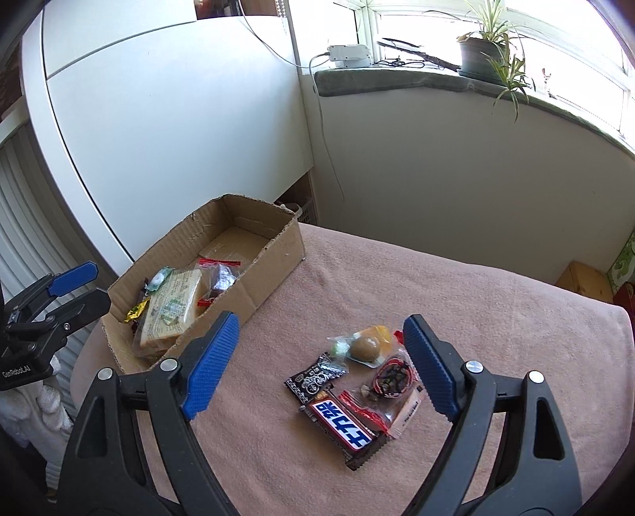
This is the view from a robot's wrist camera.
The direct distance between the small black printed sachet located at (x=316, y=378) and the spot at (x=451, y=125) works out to 60.6 centimetres.
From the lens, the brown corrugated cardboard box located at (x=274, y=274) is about 26.8 centimetres away.
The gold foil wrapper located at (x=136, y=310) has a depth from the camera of 22.5 centimetres.
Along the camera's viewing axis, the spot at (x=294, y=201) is 89.1 centimetres out.
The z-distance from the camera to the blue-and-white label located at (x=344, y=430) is 15.0 centimetres.
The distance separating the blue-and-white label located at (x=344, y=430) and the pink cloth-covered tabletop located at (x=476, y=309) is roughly 18.3 centimetres.
